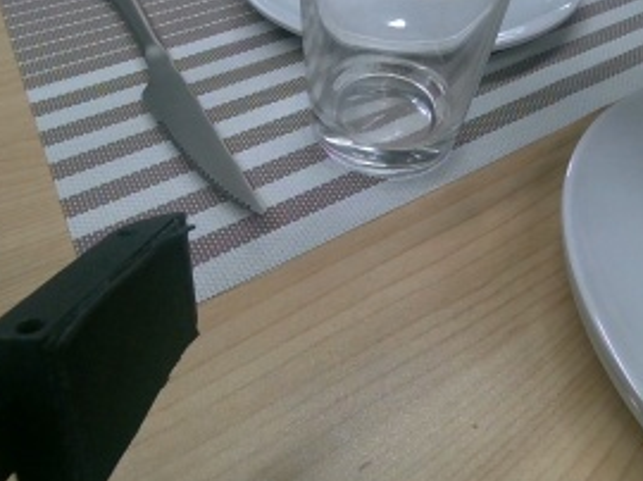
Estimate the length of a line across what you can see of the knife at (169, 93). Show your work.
Actual size ≈ 1.9 cm
Opposite edges: (148, 106), (185, 84)
Size in pixels = √((185 − 148)² + (106 − 84)²) = 43 px
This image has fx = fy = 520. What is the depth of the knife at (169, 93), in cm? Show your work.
Distance = focal length × actual size / size in pixels = 520 × 1.9 / 43 = 23.0 cm
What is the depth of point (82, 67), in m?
0.25
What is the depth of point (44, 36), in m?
0.27
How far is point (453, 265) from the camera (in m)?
0.18
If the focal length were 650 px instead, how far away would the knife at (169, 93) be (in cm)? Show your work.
Distance = focal length × actual size / size in pixels = 650 × 1.9 / 43 = 28.7 cm
